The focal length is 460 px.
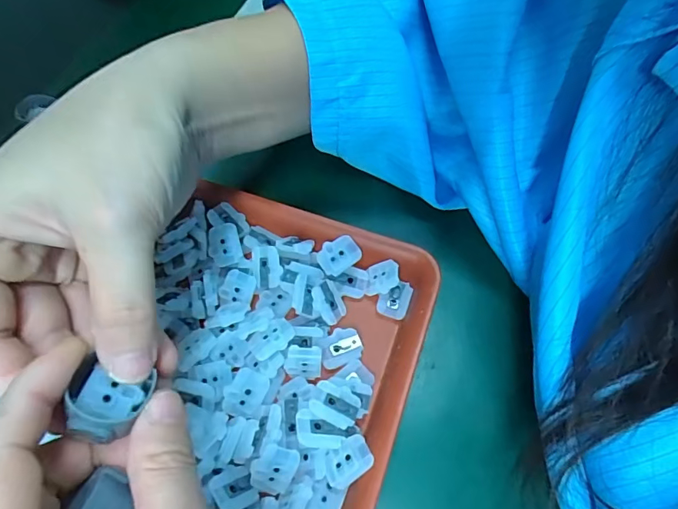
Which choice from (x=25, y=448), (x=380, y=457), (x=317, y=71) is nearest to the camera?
(x=25, y=448)

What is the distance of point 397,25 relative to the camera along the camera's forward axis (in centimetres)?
23.4

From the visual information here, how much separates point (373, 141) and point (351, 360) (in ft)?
0.376

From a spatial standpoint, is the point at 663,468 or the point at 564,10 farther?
the point at 564,10

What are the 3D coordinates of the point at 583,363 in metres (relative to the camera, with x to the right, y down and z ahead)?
(0.092, 0.041, 0.175)

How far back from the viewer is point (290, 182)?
11.17 inches

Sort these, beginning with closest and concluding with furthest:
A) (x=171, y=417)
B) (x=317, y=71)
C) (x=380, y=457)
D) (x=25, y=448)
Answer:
1. (x=25, y=448)
2. (x=171, y=417)
3. (x=380, y=457)
4. (x=317, y=71)

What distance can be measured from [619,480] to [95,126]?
220 mm

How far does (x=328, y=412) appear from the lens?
0.200 meters

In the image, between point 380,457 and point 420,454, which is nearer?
point 380,457

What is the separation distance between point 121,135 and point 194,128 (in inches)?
1.50

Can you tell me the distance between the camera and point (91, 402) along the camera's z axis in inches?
5.79

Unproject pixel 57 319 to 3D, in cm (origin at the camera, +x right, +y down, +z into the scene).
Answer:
(-10.1, 2.3, 16.6)

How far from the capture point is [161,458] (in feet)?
0.449

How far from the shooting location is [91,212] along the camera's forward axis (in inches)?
5.47

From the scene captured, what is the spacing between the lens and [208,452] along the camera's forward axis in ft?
0.623

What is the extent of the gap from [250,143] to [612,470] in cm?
20.1

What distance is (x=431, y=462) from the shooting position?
0.216m

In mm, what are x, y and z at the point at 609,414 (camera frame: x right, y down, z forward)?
(101, 59, 173)

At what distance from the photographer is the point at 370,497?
18.8cm

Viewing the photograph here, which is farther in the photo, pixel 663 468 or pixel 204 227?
pixel 204 227

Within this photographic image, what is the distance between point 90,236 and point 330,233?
0.133m

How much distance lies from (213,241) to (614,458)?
20.2cm
